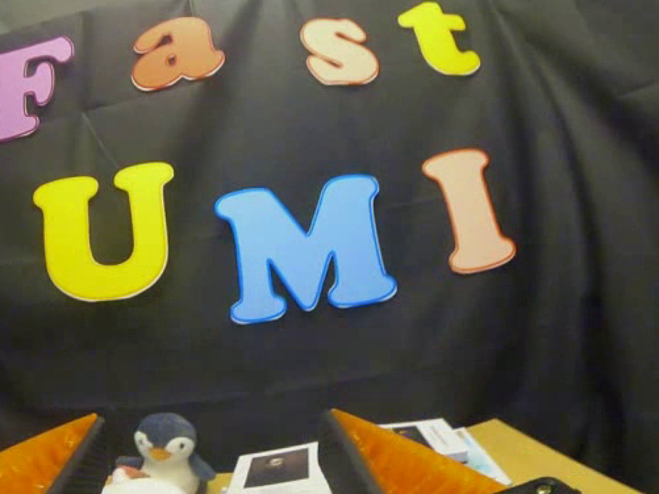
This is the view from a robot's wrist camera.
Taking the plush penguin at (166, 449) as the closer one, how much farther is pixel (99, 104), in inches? Pixel (99, 104) is 11.7 inches farther back.
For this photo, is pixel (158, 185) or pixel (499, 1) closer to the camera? Going with pixel (158, 185).
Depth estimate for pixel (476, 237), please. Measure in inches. Pixel (476, 237) sits about 37.7 inches away.
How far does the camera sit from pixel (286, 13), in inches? Estimated at 38.7 inches.
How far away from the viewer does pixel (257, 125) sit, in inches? It's 36.3 inches away.
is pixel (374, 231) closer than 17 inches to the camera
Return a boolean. false
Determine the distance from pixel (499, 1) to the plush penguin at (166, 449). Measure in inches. 58.4 inches or so.
